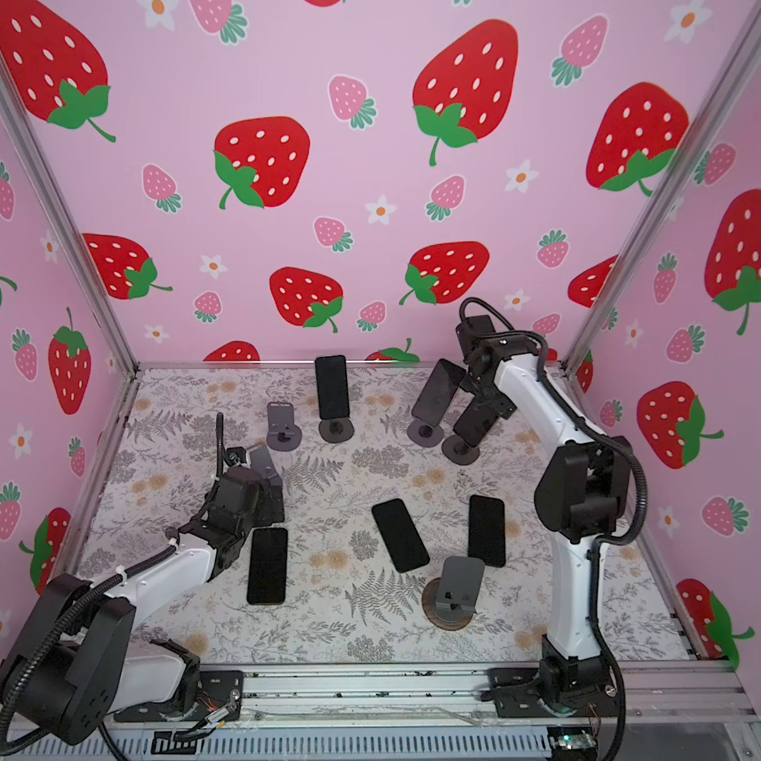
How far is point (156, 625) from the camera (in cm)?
82.8
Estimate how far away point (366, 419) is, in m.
1.123
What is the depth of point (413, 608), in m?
0.845
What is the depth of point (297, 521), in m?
0.953
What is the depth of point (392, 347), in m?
1.239
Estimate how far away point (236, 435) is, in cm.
109.3
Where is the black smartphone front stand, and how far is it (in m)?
(406, 549), 0.907 m
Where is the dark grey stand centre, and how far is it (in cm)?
(335, 430), 110.0 cm
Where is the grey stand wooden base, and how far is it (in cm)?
(449, 601), 79.4 cm
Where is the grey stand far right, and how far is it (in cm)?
(455, 448), 107.0 cm
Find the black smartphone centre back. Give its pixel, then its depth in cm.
(331, 375), 101.6 cm
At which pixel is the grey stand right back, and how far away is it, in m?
(420, 432), 1.100 m
